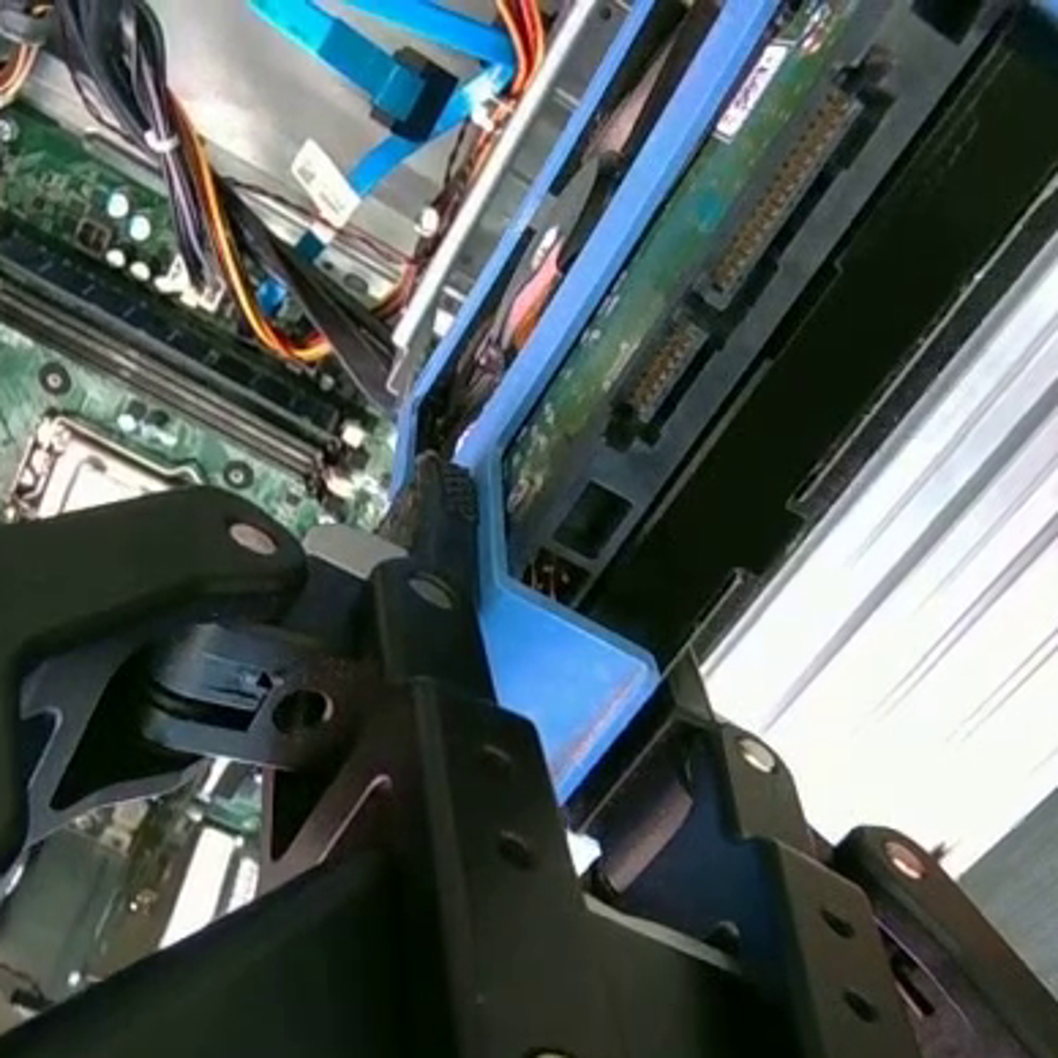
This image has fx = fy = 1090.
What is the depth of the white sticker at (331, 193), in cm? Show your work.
Physical size: about 2.4 cm
Edge pixels: (300, 153), (348, 216)
Apparent size = sqrt((348 - 300)^2 + (216 - 153)^2) = 79 px
Depth = focal length * physical size / apparent size = 1090 * 2.4 / 79 = 33.1 cm
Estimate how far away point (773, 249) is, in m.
0.121
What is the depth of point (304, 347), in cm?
35.9
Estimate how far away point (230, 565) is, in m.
0.102
